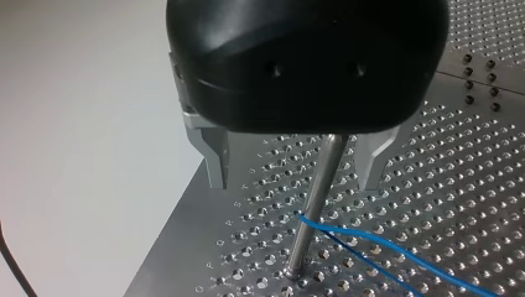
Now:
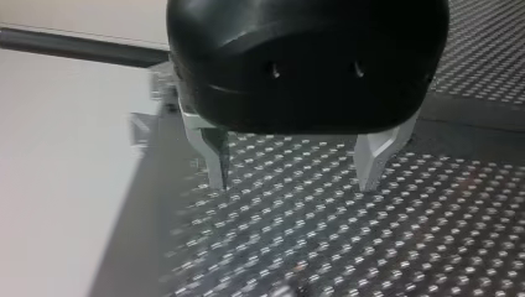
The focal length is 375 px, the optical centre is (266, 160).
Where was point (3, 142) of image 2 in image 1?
[149, 58]
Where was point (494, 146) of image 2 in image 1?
out of view
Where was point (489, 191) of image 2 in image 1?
out of view
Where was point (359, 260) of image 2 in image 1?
[415, 196]
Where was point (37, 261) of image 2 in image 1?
[164, 140]
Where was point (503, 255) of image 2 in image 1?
out of view
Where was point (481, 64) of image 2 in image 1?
out of view
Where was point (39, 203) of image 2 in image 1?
[169, 103]
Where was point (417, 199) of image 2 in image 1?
[490, 161]
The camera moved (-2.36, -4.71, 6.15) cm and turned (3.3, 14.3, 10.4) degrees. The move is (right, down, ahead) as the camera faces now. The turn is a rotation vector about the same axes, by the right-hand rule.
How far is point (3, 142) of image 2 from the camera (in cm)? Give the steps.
Match in image 1: (149, 58)
Lens distortion: small
With the camera's turn undone = (149, 58) rotated by (-3.3, -14.3, -10.4) degrees = (21, 104)
Disparity in y = 104 - 142 = -38 px
Pixels from centre = 104 - 160 = -56 px
Depth = (focal length · move down - pixels from centre · move ahead) / disparity = (375 · (-4.71) - (-56) · 6.15) / (-38) = (-1766.25 - (-344.4)) / (-38) = -1421.85 / (-38) = 37.4 cm
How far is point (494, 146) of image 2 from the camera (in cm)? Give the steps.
Match in image 1: out of view, so can't triangulate
Depth ≈ 45.8 cm
